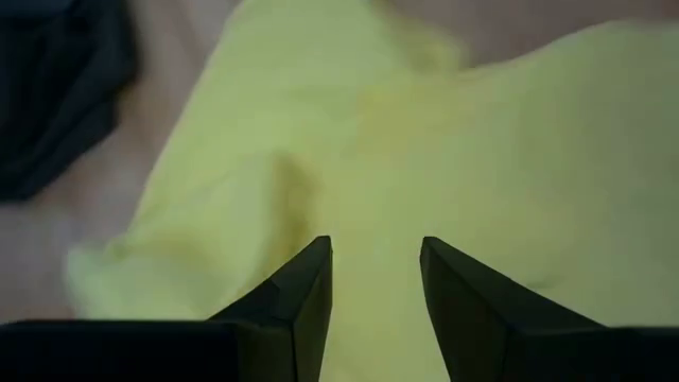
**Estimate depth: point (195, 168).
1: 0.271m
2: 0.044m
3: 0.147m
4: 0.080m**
1: 0.271m

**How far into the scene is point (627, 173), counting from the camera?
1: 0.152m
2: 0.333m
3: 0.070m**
1: 0.152m

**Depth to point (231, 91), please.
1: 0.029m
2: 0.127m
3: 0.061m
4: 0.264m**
4: 0.264m

